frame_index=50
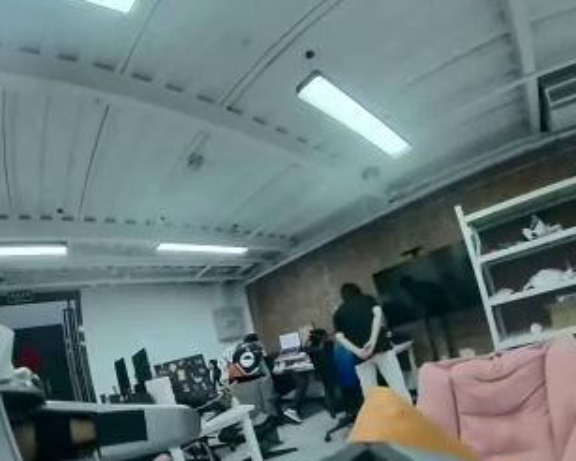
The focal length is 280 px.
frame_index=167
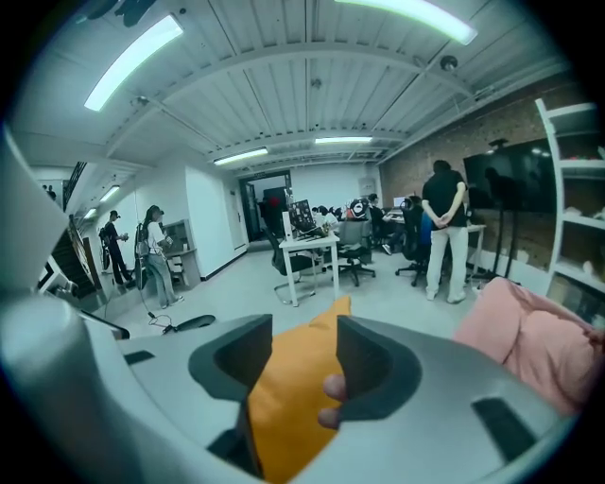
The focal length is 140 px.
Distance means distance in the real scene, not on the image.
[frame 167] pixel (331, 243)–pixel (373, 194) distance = 7.8 ft.
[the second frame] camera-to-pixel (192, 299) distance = 6.1 ft.
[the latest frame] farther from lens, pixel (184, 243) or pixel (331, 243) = Pixel (184, 243).
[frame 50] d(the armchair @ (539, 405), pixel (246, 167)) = 9.9 ft.
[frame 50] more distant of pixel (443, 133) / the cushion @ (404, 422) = Pixel (443, 133).
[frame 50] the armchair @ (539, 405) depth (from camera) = 1.9 ft.
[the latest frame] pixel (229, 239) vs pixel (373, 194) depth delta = 2.4 ft.
